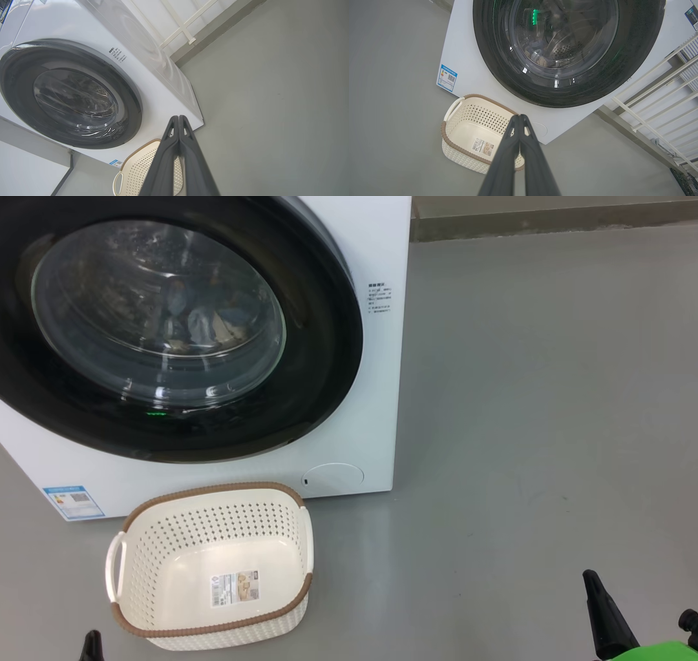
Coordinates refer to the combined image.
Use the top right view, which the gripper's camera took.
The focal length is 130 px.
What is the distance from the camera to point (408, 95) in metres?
0.481

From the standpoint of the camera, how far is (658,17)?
0.271m

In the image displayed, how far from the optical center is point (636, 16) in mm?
292

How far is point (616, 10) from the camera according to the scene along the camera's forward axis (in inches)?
12.22

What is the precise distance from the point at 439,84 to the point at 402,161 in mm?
305

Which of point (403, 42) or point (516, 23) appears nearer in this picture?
point (516, 23)

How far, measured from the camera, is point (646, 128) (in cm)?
143.4

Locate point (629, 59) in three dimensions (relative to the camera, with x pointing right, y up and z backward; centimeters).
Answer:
(28.3, 9.8, -33.8)

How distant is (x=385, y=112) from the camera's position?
40.6 cm

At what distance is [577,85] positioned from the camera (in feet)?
1.373

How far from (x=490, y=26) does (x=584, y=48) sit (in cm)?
28.5

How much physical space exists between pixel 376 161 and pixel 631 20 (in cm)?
73.4

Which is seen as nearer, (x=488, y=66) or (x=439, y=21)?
(x=488, y=66)

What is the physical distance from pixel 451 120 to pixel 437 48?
54.7 centimetres

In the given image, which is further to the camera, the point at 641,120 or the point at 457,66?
the point at 641,120

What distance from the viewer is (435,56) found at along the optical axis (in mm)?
682

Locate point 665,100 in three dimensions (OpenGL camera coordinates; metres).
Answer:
(1.417, -0.046, -1.233)
